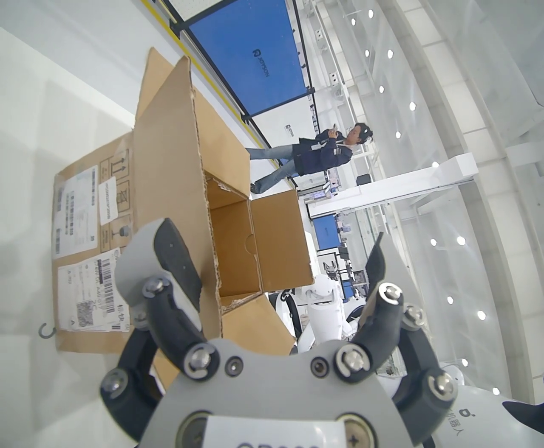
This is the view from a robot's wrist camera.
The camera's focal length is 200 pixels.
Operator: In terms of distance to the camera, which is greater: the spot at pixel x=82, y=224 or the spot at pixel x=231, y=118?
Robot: The spot at pixel x=231, y=118
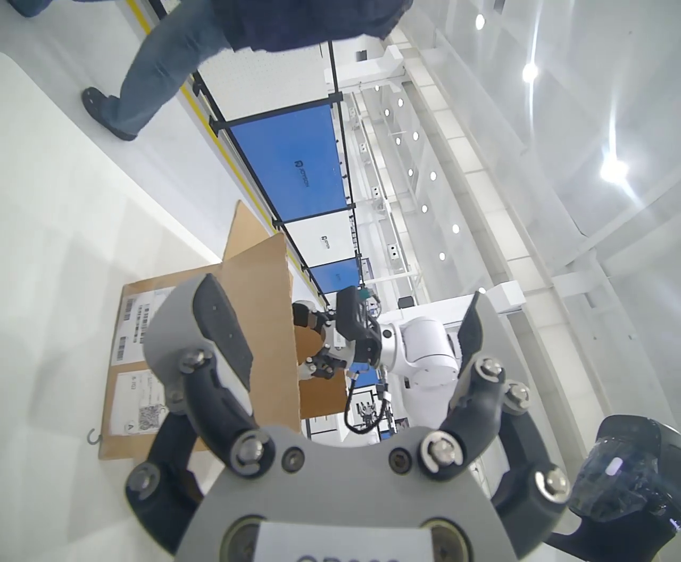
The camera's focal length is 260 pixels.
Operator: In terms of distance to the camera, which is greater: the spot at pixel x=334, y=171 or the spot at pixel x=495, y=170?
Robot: The spot at pixel x=495, y=170
